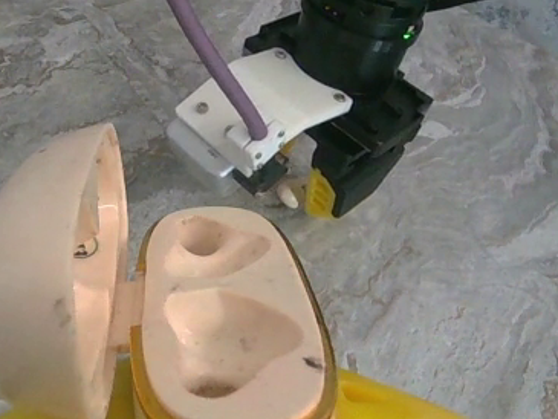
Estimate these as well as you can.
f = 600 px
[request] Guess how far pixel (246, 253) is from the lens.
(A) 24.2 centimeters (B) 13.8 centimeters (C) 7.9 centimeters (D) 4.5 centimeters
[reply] C
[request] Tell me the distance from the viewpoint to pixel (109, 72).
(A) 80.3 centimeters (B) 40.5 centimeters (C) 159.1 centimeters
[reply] B
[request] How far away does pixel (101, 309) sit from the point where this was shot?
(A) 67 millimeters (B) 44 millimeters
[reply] A
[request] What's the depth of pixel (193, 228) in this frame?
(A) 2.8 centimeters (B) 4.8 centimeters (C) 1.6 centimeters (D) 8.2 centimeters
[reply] D
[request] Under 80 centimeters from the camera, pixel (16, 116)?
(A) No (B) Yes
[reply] B
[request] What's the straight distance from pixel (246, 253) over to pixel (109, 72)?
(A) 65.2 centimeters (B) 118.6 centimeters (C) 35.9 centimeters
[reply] C
